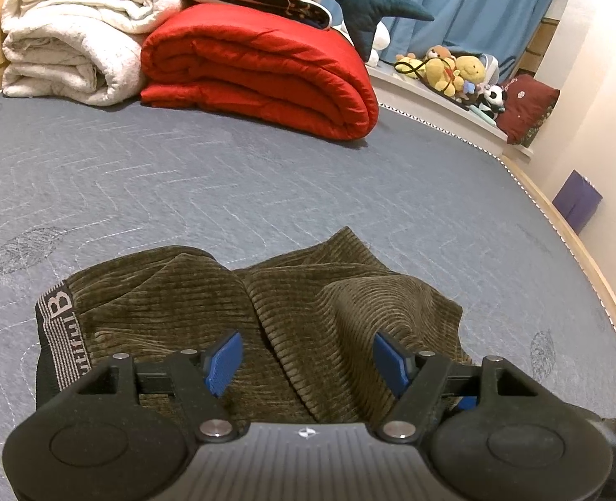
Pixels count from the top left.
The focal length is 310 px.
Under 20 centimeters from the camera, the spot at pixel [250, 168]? no
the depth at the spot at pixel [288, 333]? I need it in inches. 11.2 inches
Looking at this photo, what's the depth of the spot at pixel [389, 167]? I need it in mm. 738 millimeters
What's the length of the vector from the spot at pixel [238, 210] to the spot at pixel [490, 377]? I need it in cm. 41.4 centimeters
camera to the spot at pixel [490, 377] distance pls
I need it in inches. 3.0 inches
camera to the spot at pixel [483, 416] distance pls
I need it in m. 0.058 meters
